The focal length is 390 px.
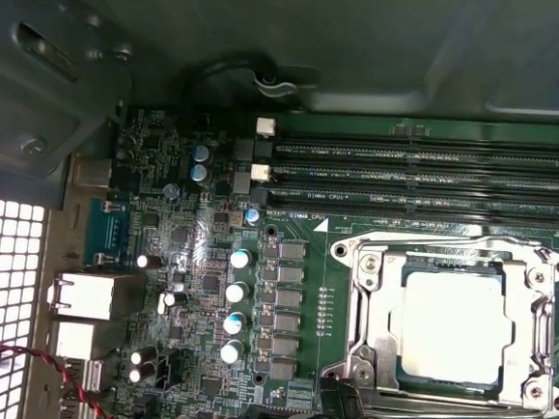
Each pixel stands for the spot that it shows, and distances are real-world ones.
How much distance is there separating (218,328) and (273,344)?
0.026 meters

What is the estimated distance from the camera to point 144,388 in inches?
6.83

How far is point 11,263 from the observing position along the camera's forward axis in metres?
0.137

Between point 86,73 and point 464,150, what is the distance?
0.153 metres

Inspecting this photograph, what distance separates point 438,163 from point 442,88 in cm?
3.4

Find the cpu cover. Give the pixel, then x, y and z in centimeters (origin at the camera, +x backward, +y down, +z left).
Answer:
(374,315), at (-16.1, 4.5, -4.0)

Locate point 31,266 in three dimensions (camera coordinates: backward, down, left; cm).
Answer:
(-14.6, 2.2, 9.4)

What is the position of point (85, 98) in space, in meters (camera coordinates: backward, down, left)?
(-0.128, -0.037, 0.064)

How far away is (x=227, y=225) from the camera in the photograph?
17.9 cm

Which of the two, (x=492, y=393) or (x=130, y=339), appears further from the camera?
(x=130, y=339)

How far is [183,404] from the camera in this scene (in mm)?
172

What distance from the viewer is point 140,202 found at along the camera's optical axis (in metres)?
0.186

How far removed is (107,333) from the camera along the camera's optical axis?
163mm

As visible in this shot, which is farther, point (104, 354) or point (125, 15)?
point (104, 354)

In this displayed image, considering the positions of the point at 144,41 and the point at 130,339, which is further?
the point at 130,339

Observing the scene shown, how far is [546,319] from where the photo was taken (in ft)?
0.502

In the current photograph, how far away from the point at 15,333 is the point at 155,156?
3.67 inches

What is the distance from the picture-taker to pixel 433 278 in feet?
0.518
